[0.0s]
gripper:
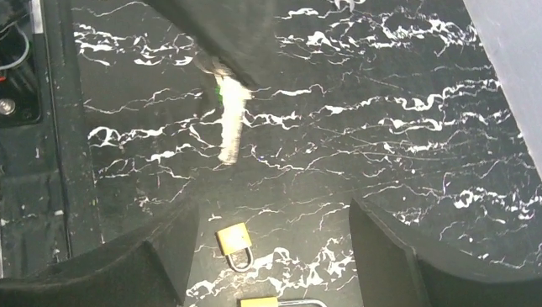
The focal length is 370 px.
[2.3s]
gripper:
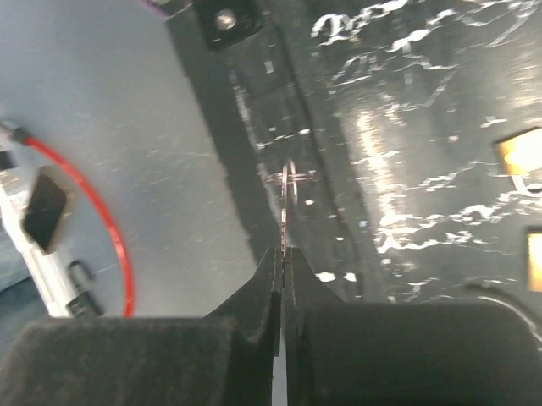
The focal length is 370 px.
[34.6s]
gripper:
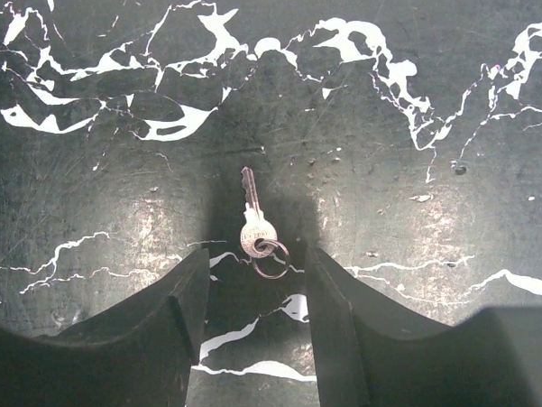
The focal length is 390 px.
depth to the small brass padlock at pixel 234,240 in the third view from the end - 450 mm
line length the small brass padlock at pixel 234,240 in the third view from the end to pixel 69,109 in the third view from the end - 264 mm
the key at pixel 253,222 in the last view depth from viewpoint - 152 mm
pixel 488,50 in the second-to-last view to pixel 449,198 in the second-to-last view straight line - 133 mm
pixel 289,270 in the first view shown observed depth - 465 mm
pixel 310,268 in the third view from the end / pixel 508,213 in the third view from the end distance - 360 mm
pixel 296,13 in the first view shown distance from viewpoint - 599 mm
